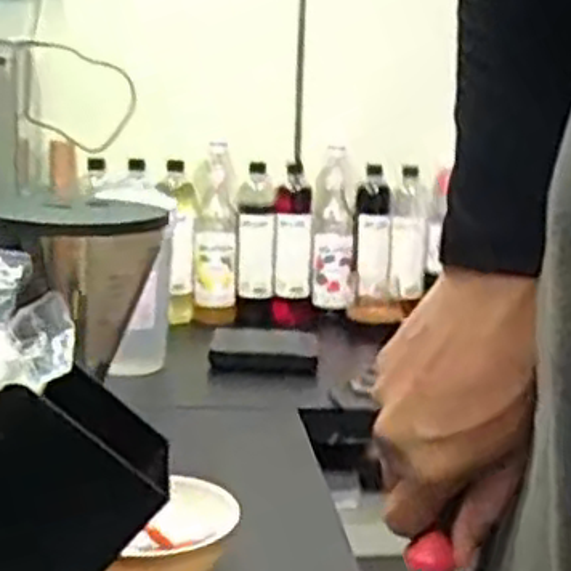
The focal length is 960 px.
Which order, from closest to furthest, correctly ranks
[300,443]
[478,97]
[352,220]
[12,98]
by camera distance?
1. [478,97]
2. [300,443]
3. [12,98]
4. [352,220]

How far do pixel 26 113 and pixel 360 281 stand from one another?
643mm

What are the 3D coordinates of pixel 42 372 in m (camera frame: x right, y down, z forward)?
(-0.147, 0.052, 0.595)

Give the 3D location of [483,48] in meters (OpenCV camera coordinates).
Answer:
(0.089, -0.107, 0.421)

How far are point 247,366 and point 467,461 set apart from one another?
98.4 cm

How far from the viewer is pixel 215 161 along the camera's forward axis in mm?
1743

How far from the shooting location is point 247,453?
1.234 metres

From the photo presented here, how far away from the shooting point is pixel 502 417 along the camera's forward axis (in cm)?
42.0

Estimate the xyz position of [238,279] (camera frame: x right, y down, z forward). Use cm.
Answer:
(-8.4, -1.2, 172.8)

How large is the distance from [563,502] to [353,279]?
1.407 m

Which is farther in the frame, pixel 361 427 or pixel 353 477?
pixel 353 477

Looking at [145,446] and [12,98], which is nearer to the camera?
[145,446]

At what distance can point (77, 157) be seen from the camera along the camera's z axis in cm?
168.5

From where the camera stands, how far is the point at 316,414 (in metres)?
1.266

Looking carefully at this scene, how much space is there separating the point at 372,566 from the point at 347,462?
0.160m

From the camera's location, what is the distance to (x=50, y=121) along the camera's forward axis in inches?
58.81

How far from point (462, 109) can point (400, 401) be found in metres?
0.137

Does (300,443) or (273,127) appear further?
(273,127)

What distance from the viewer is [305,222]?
1734 millimetres

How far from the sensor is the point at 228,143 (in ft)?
5.627

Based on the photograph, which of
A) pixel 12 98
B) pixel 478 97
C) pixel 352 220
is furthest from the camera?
pixel 352 220

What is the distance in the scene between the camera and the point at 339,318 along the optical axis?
5.631ft

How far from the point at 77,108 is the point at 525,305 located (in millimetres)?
1194
